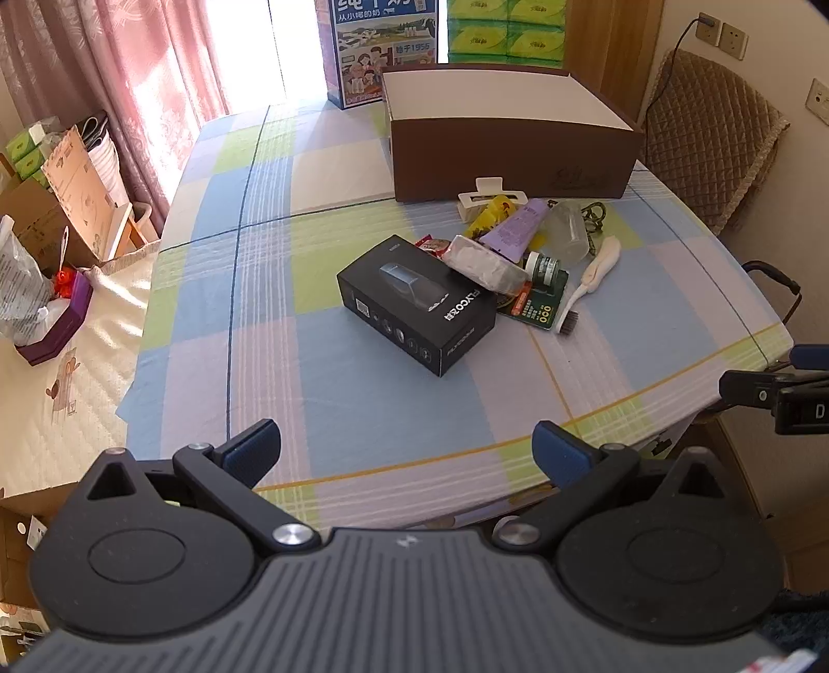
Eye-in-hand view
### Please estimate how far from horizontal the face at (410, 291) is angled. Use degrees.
0 degrees

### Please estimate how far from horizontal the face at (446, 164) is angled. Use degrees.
88 degrees

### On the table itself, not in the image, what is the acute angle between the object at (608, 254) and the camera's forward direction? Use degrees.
42 degrees

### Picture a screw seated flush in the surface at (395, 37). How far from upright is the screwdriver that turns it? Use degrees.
88 degrees

